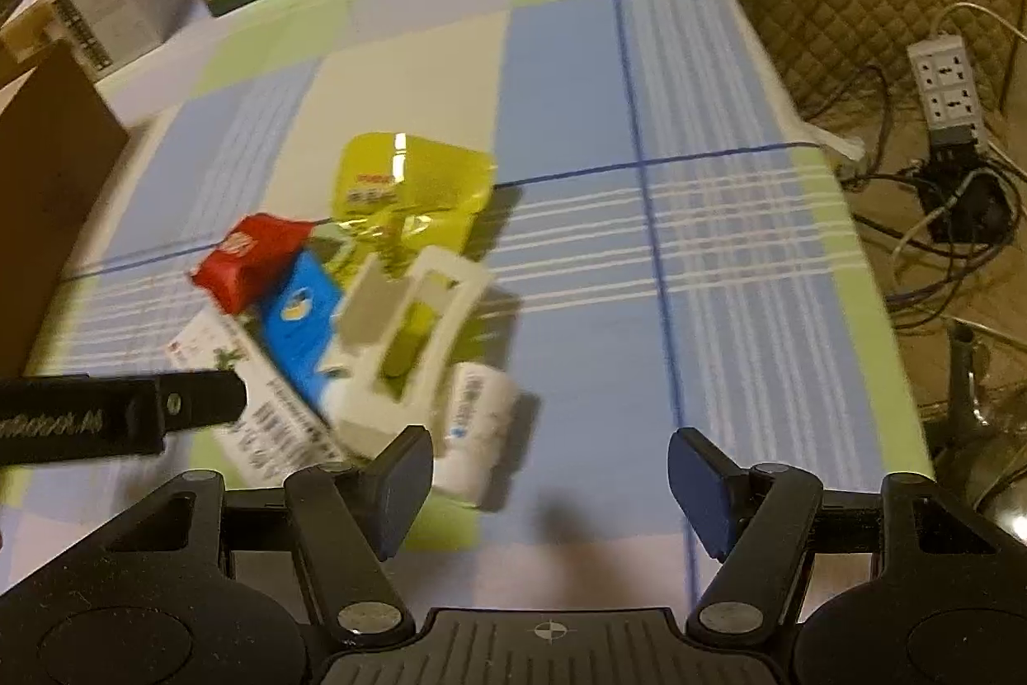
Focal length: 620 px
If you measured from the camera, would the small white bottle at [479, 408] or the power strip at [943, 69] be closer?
It's the small white bottle.
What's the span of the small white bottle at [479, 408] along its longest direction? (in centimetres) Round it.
About 5 centimetres, I think.
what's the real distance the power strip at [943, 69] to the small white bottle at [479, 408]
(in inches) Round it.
That's roughly 27 inches.
